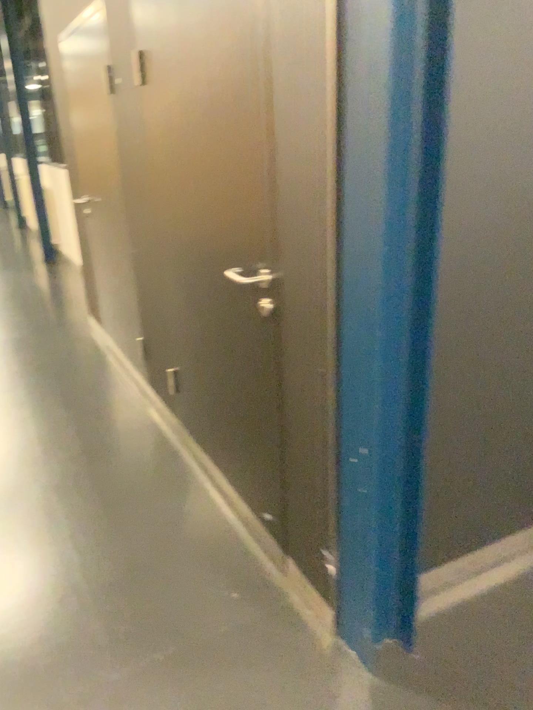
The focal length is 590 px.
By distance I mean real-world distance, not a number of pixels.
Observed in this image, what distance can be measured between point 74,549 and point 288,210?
1459mm

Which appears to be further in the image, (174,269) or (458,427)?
(174,269)

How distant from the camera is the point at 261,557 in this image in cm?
207

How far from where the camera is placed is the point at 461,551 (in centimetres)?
192

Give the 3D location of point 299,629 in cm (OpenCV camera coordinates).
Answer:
(10, 84, 177)

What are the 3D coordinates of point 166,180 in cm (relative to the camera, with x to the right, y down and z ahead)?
(-39, -66, 233)

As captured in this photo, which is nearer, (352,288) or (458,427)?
(352,288)

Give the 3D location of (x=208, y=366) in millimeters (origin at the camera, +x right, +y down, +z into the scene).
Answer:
(-221, 73, 2301)

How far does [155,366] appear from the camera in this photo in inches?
121

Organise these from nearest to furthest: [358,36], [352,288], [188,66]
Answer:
[358,36] < [352,288] < [188,66]

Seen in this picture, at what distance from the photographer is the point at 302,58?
1307 millimetres

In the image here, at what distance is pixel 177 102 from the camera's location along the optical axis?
206 cm

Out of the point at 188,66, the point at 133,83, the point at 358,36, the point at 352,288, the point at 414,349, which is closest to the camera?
the point at 358,36

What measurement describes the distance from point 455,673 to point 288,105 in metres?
1.54

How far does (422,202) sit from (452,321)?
1.29 feet

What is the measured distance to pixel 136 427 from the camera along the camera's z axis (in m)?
3.04

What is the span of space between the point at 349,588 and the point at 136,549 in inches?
34.8

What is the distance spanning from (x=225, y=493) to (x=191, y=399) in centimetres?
44

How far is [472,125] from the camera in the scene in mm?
1409

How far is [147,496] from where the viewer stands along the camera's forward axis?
96.3 inches

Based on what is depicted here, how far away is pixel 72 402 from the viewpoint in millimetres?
3344

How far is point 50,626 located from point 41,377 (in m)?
2.16

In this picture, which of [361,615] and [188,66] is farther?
[188,66]
